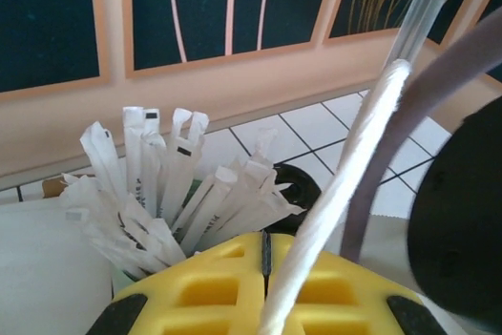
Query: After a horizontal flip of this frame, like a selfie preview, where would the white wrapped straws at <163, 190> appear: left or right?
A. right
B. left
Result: A
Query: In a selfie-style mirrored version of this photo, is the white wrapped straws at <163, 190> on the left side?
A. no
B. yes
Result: A
